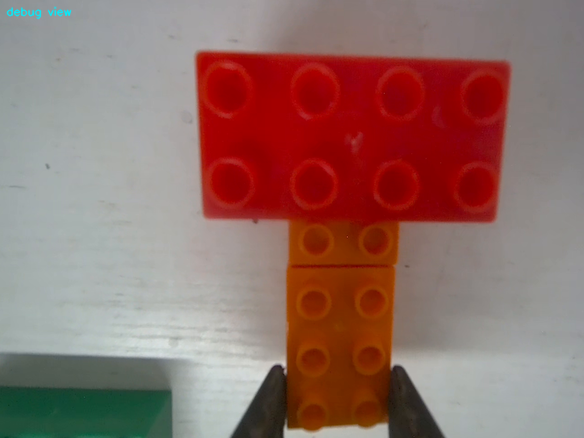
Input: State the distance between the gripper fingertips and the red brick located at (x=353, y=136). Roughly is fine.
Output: Approx. 0.07 m.
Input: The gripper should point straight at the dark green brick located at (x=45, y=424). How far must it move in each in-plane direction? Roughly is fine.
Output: Left by 0.09 m, down by 0.01 m.
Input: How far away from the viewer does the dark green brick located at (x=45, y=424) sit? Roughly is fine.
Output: Approx. 0.09 m.
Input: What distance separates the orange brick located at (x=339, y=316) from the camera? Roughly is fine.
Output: Approx. 0.09 m.
